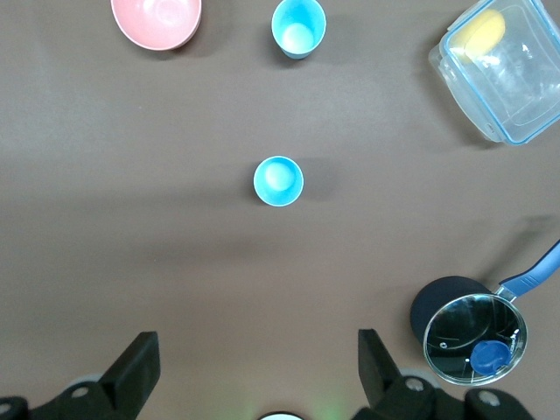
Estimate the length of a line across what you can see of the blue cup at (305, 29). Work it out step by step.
Real span ≈ 8.0 cm
Opposite edges: (272, 29), (325, 29)
Span in the image = 325 − 272 = 53 px
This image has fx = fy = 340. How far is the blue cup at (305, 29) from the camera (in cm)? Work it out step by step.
Depth = focal length × real span / span in the image = 340 × 8.0 / 53 = 51.3 cm
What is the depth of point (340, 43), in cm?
54.6
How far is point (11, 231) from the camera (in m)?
0.631
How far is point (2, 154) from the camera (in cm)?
60.1
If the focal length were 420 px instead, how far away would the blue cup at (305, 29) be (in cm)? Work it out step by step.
Depth = focal length × real span / span in the image = 420 × 8.0 / 53 = 63.4 cm
